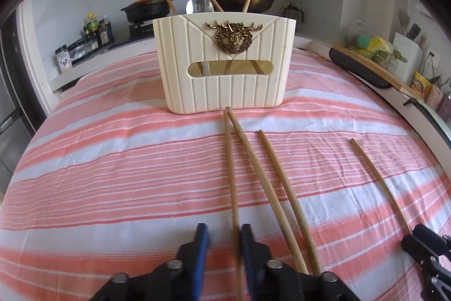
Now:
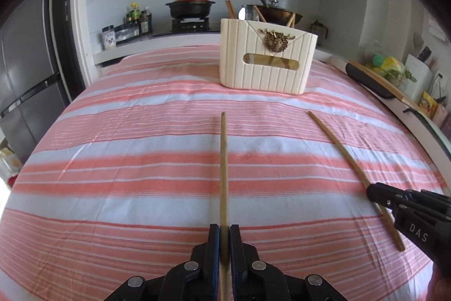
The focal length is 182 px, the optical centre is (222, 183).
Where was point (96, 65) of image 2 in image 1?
[54, 91]
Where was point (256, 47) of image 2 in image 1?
[204, 51]
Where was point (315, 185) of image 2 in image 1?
hidden
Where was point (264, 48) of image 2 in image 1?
[216, 50]
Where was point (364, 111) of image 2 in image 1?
[361, 112]
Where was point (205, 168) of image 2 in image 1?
hidden
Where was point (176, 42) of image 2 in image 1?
[131, 51]
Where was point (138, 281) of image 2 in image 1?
on the gripper
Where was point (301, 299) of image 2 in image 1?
on the gripper
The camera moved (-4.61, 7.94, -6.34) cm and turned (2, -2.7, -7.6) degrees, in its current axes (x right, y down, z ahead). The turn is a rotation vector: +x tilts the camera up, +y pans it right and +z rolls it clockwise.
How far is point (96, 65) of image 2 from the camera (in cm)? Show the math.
Same point in image 1: (54, 91)
Lens distortion: too large to triangulate
Depth ≈ 50.3 cm
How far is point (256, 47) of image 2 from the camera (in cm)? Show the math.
Same point in image 1: (204, 51)
Lens distortion: too large to triangulate
Depth ≈ 22.0 cm
